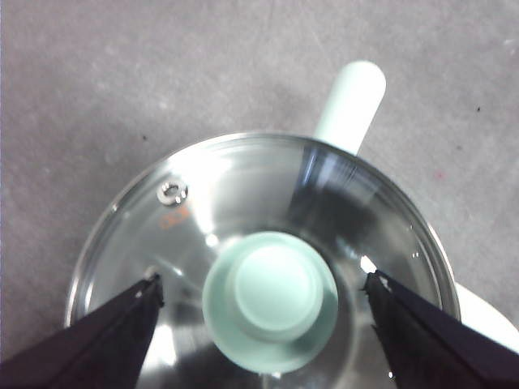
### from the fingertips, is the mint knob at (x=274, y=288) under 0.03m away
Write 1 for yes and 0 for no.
1

